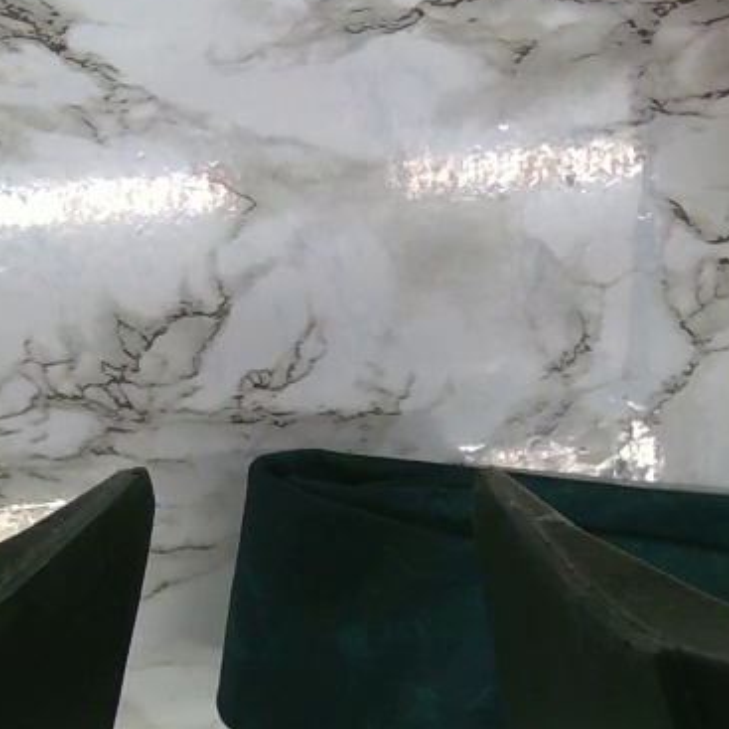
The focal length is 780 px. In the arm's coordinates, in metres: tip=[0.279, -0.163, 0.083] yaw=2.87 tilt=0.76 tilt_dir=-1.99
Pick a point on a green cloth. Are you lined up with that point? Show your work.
Green cloth: pixel (360, 656)
Where the gripper would land, going straight down: (284, 428)
Gap right in the image ~ 0.015 m
Gap up in the image ~ -0.049 m
Image right, in the arm's axes = (cos(yaw), sin(yaw)) = (cos(2.87), sin(2.87)) = (-0.963, 0.268)
Image up, in the arm's axes = (-sin(yaw), cos(yaw)) = (-0.268, -0.963)
Move = gap right * image right + gap up * image up = 0.015 * (-0.963, 0.268) + (-0.049) * (-0.268, -0.963) = (-0.001, 0.051) m
Target = tip + move = (0.279, -0.163) + (-0.001, 0.051) = (0.278, -0.112) m
Length of the move = sqrt((-0.001)**2 + 0.051**2) = 0.051 m
Lined up (within 0.02 m)? 0.051 >= 0.02, so no
